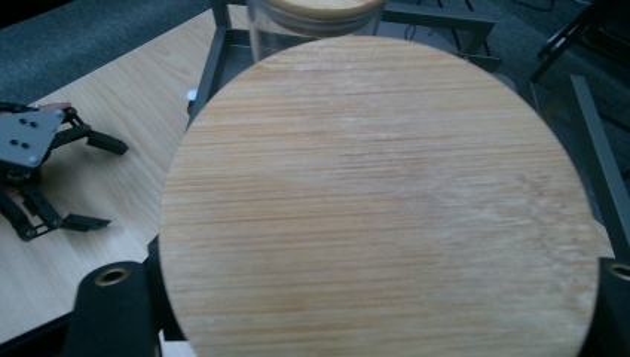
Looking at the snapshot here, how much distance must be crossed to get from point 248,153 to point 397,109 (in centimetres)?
3.2

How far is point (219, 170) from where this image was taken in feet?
0.209

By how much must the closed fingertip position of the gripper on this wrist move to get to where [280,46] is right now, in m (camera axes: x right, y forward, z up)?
(-0.024, 0.034, 0.066)

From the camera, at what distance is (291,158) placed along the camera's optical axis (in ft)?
0.210

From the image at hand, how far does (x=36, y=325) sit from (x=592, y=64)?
2012mm

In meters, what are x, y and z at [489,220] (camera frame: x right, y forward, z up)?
(0.033, 0.061, -0.008)

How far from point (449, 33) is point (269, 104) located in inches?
68.48

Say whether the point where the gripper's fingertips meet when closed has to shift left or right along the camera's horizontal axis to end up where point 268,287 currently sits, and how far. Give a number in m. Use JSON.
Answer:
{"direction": "left", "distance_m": 0.017}

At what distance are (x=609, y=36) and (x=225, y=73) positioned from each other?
3.734ft

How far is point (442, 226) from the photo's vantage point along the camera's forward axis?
6.1 centimetres

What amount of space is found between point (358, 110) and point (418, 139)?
13 mm

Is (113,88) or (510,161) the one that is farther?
(113,88)

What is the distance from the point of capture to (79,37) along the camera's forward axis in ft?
4.283

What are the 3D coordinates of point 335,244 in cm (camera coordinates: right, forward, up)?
(0.4, 5.9, -1.2)

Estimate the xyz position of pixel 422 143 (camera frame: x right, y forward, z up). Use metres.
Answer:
(0.022, 0.065, 0.007)

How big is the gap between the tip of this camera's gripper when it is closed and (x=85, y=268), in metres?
0.358

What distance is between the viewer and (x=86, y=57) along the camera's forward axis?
126.6 cm

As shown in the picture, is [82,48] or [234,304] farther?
[82,48]

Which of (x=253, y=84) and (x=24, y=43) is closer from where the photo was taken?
(x=253, y=84)

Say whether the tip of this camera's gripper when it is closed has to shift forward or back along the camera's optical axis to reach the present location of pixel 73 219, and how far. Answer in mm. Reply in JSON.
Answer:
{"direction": "forward", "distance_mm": 216}

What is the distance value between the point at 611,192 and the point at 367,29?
20.9 cm

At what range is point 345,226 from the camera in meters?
0.060

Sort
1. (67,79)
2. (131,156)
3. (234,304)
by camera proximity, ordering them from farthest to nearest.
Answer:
(67,79) > (131,156) > (234,304)

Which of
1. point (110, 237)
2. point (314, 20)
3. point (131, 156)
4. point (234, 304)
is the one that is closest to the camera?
point (234, 304)

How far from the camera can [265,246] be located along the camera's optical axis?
59mm

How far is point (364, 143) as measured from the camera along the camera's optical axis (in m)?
0.065

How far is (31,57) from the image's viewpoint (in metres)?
1.250
